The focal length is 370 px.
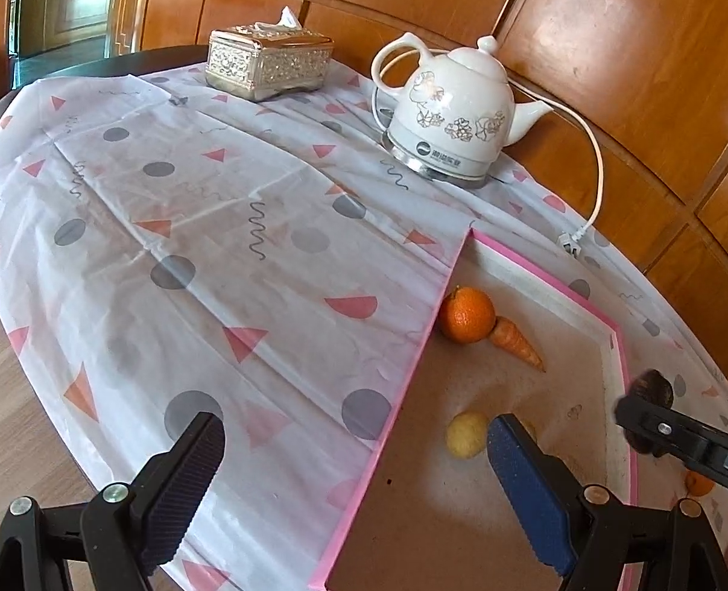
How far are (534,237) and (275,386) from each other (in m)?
0.33

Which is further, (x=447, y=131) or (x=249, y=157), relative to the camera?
(x=447, y=131)

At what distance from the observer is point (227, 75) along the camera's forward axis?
44.3 centimetres

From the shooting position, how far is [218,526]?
14.1 centimetres

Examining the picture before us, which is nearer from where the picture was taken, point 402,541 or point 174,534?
point 174,534

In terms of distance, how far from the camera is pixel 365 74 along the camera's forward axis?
59.5 cm

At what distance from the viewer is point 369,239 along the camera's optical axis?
0.31m

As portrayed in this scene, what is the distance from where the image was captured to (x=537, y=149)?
494mm

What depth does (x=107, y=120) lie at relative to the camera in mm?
330

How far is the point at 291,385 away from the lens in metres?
0.20

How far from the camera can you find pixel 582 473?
0.21 metres

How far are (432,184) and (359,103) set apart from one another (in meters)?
0.24

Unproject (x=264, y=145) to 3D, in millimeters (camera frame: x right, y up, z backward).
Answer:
(-104, 159, -361)

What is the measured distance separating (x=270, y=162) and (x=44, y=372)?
0.28 m

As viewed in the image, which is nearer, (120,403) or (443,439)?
(120,403)

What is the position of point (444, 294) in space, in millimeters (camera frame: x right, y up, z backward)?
(53, 1, -241)

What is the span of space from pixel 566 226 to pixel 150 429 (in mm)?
558

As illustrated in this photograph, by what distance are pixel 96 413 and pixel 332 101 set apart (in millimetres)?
530

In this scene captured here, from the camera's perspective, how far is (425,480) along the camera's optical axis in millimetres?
180

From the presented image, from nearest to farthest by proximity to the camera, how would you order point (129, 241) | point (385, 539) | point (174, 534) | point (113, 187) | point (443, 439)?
1. point (174, 534)
2. point (385, 539)
3. point (443, 439)
4. point (129, 241)
5. point (113, 187)

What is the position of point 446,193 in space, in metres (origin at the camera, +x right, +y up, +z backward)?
(0.094, 0.116, -0.407)

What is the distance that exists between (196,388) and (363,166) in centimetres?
30.4

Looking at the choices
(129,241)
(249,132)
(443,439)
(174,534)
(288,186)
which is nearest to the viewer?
(174,534)
